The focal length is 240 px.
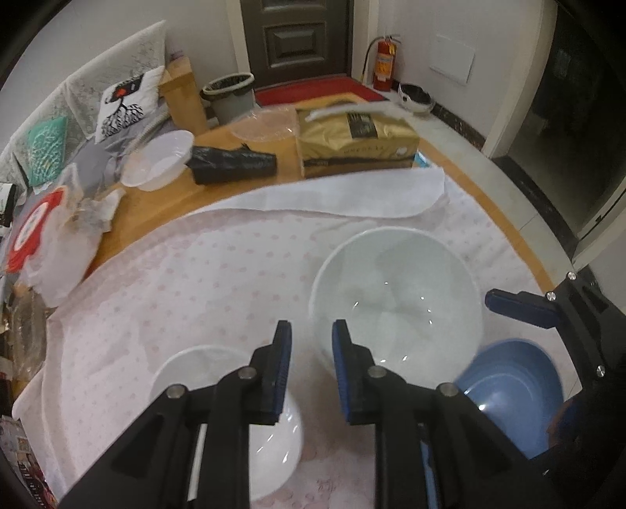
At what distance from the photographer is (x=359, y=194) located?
27.1cm

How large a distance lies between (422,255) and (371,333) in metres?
0.068

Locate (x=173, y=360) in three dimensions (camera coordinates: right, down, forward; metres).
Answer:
(-0.100, 0.069, 0.142)

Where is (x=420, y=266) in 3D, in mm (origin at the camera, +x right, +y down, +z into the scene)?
(80, 1, 165)

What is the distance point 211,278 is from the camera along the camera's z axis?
0.237 metres

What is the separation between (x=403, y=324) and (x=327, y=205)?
0.156 metres

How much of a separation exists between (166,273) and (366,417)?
10.20 inches

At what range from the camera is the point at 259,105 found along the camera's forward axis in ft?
4.303

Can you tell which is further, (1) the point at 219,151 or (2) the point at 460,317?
(1) the point at 219,151

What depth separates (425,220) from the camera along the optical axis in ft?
0.865

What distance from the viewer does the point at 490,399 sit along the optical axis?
160 mm

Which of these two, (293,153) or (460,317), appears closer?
(460,317)

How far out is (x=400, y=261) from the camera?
0.167 metres

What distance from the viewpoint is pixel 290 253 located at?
24.7 cm

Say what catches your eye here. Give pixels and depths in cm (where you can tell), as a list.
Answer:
- round wooden table (156, 203): 29.8 cm
- large white bowl (395, 305): 17.9 cm
- blue bowl (508, 392)
- clear lid (265, 122)
- clear plastic bowl (159, 161)
- black roll (235, 165): 28.1 cm

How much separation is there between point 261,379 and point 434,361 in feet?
0.402

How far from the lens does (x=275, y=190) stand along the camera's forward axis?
273 mm

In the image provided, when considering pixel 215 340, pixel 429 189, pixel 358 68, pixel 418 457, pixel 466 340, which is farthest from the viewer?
pixel 358 68
